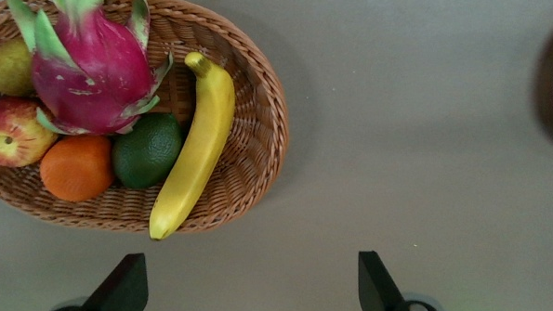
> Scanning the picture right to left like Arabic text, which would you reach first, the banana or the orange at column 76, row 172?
The banana.
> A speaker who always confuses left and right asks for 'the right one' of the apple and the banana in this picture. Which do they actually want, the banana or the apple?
The apple.
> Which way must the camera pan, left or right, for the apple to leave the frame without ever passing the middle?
Right.
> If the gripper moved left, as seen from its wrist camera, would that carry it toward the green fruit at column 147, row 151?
Yes.
